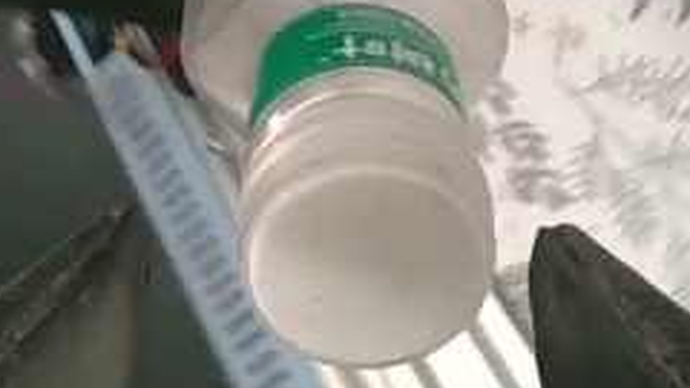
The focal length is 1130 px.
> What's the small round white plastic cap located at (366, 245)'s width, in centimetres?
A grasp on the small round white plastic cap located at (366, 245) requires a jaw opening of about 3.8 cm.
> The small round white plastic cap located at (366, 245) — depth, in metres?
The camera is separated from the small round white plastic cap located at (366, 245) by 0.168 m.
